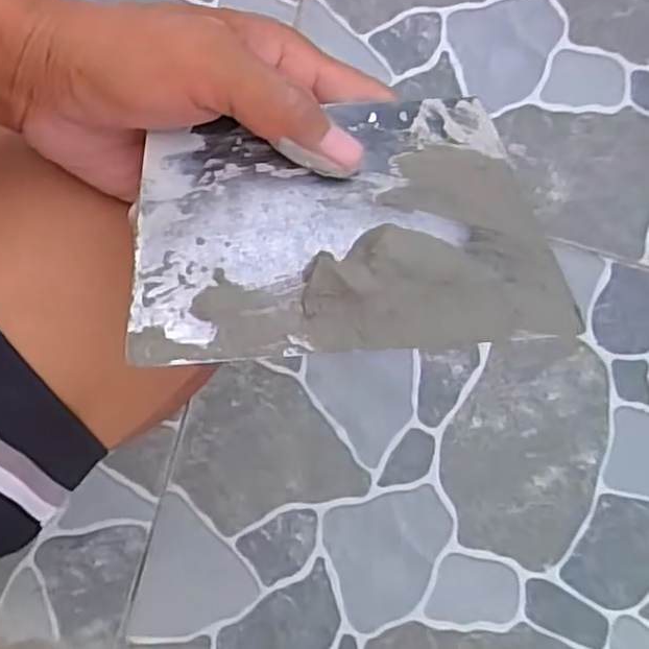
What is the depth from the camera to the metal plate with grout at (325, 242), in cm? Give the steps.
Edge pixels: (126, 343), (581, 317)
True size across the line of sight ≈ 14.9 cm
Apparent size = √((581 - 126)² + (343 - 317)²) = 456 px
Focal length ≈ 760 px
Distance = focal length × true size / apparent size = 760 × 14.9 / 456 = 24.8 cm
